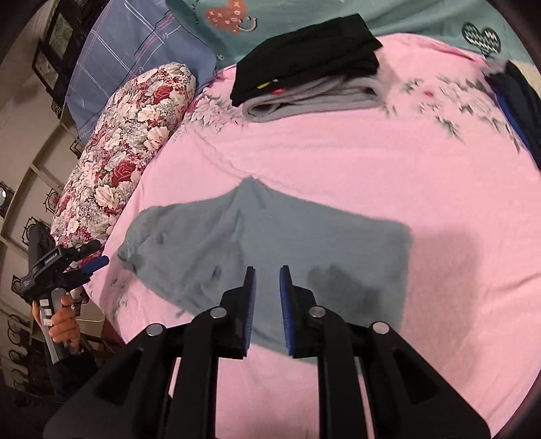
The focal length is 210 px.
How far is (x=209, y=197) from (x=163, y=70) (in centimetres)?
55.5

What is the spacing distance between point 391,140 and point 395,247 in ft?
0.521

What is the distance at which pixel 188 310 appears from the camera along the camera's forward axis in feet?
0.720

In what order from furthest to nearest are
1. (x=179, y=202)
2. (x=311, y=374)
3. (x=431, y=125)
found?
(x=179, y=202) → (x=431, y=125) → (x=311, y=374)

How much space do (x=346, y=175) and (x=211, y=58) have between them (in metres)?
0.606

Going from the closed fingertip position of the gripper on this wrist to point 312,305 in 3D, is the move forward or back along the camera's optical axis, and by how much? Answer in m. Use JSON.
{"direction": "back", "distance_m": 0.042}

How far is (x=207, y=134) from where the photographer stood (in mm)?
446

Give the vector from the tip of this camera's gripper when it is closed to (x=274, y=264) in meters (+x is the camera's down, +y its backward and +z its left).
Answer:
(0.009, -0.082, -0.006)

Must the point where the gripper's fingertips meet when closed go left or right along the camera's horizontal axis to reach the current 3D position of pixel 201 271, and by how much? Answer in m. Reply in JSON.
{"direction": "left", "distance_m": 0.084}

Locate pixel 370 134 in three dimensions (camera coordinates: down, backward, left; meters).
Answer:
(-0.123, -0.254, -0.146)

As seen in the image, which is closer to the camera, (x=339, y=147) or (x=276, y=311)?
(x=276, y=311)

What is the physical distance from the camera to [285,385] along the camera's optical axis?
5.38 inches

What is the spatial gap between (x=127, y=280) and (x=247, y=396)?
28.5 centimetres

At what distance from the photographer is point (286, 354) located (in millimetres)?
155

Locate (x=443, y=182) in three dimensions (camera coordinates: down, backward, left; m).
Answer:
(-0.044, -0.177, -0.204)

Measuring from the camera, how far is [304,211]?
0.729 ft

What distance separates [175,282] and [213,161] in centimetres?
23.1

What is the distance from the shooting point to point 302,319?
0.078m

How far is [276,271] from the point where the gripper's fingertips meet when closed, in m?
0.079

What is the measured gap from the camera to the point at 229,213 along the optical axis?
27.5 cm

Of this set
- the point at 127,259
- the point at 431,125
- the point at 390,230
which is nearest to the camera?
the point at 390,230

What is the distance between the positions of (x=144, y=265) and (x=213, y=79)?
1.970ft

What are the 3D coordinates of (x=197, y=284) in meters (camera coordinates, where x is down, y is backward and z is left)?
(0.078, -0.237, 0.087)

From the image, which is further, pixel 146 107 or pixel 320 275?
pixel 146 107

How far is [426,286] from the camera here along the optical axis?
139 mm

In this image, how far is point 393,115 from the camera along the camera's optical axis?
249 mm

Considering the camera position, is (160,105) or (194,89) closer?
(160,105)
